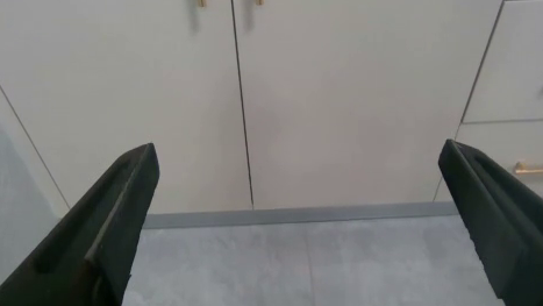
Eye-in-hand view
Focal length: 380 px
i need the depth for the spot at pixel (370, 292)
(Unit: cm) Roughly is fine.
Approximately 85 centimeters.
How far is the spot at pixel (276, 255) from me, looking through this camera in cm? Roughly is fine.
That's 92 centimeters.
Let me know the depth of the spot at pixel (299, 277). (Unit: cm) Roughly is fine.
The spot at pixel (299, 277) sits about 88 centimeters away.
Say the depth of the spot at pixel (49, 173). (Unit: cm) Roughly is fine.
The spot at pixel (49, 173) sits about 76 centimeters away.
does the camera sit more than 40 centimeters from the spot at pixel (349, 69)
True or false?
true
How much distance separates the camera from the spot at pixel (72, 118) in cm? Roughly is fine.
Maybe 68 centimeters.
